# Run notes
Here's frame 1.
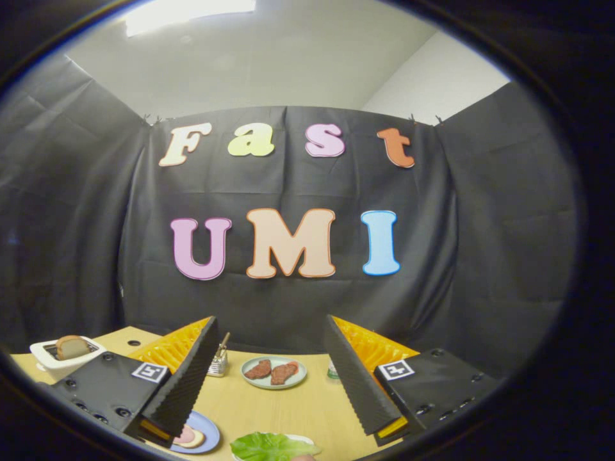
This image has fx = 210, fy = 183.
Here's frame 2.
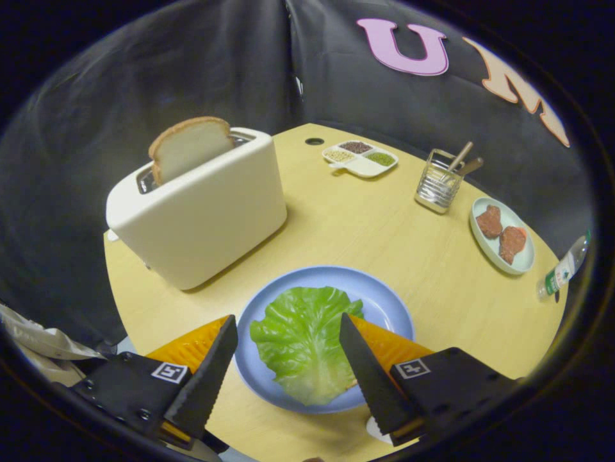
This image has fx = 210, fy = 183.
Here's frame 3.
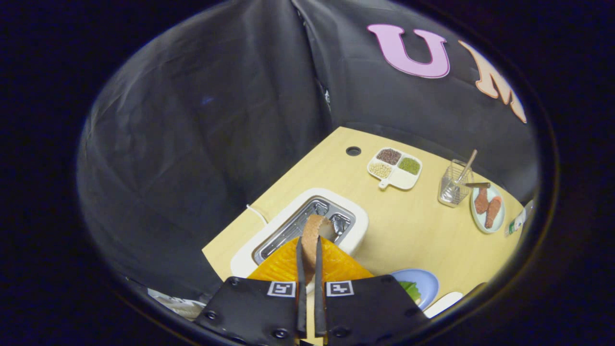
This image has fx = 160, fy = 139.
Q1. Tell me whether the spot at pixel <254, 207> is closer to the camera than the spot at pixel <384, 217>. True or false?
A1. False

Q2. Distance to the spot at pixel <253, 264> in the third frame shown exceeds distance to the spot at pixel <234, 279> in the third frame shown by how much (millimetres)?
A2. 107 millimetres.

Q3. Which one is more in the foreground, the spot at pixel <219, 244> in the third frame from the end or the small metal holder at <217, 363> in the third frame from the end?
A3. Going with the small metal holder at <217, 363> in the third frame from the end.

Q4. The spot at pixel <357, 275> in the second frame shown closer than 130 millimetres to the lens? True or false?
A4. False

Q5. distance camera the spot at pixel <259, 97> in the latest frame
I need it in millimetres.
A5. It's about 491 millimetres away.

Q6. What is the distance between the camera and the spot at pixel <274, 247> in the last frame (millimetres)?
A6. It's roughly 192 millimetres from the lens.

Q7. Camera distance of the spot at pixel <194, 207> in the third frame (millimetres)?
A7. That's 473 millimetres.

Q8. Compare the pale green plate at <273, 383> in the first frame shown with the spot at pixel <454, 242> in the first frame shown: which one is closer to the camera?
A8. Should be the pale green plate at <273, 383> in the first frame shown.

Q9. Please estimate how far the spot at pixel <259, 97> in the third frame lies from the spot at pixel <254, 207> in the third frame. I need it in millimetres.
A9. Straight line: 451 millimetres.

